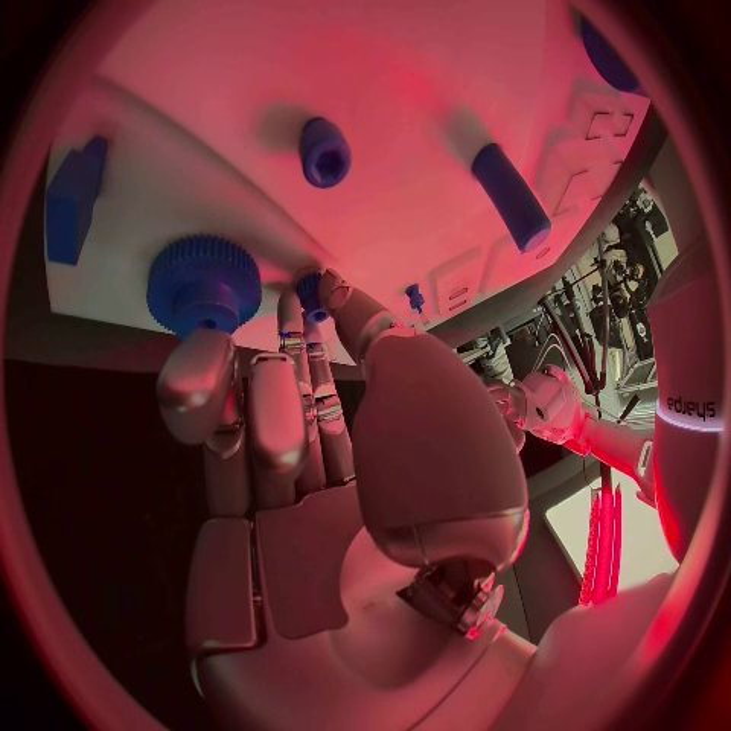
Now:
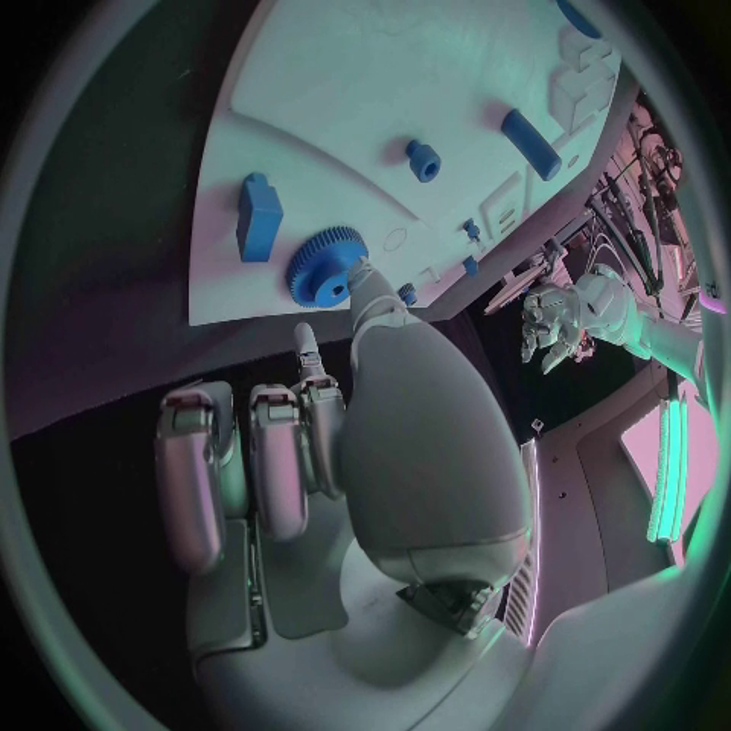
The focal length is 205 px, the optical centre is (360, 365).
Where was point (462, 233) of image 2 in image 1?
[403, 298]
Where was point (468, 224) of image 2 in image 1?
[412, 290]
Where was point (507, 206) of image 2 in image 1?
[461, 282]
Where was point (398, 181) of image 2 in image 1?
[293, 186]
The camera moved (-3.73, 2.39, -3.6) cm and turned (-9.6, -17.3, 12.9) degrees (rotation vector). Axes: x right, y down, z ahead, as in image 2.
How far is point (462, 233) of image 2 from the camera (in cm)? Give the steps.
Same point in image 1: (403, 298)
Lens distortion: too large to triangulate
Depth by eye ≈ 20.0 cm
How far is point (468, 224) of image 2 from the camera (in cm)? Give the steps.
Same point in image 1: (412, 290)
Lens distortion: too large to triangulate
Depth by eye ≈ 18.1 cm
